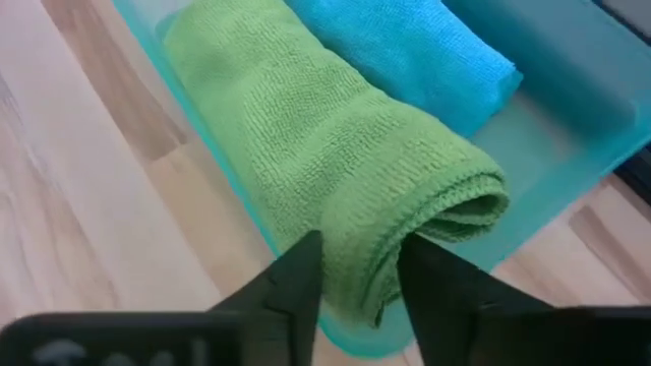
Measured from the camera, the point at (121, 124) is twenty centimetres away.
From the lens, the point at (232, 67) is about fifteen centimetres away.
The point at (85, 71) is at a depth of twenty-one centimetres.
